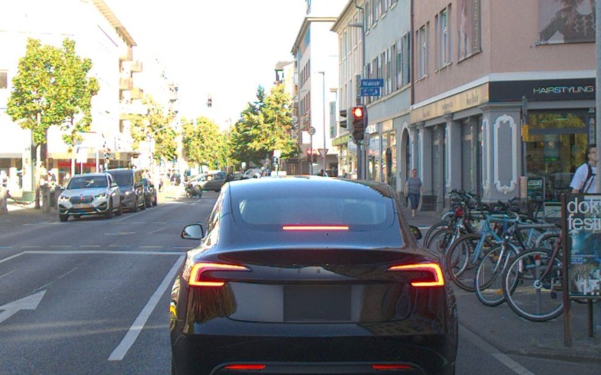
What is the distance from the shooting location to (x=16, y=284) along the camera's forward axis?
1393cm

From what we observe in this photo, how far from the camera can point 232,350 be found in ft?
18.9

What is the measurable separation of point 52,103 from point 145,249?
26.2 m

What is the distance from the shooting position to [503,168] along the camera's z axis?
27.3 meters

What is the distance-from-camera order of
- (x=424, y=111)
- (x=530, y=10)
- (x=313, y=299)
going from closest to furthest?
(x=313, y=299) → (x=530, y=10) → (x=424, y=111)

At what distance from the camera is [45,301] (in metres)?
11.6

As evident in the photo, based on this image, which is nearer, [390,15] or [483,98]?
[483,98]

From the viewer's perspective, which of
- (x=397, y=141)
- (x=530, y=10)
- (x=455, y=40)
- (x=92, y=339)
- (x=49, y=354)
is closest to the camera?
(x=49, y=354)

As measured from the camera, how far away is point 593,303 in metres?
9.08

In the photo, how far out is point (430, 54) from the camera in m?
36.5

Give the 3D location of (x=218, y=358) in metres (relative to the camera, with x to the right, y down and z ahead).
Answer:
(-0.47, 0.93, 5.67)

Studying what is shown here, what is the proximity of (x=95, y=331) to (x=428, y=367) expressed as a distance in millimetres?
4598

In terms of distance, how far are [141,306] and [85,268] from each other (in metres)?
4.67

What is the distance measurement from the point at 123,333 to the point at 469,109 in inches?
875

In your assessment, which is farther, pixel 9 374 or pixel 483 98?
pixel 483 98

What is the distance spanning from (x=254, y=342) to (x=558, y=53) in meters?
22.9

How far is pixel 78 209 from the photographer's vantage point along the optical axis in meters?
33.9

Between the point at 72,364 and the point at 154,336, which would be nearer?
the point at 72,364

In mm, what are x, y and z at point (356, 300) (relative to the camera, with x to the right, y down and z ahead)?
(327, 628, 5796)

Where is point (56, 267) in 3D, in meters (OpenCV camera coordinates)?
(-3.96, 1.24, 16.03)

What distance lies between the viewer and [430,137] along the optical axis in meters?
37.5

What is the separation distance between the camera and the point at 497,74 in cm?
2735

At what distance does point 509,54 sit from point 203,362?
75.5 ft
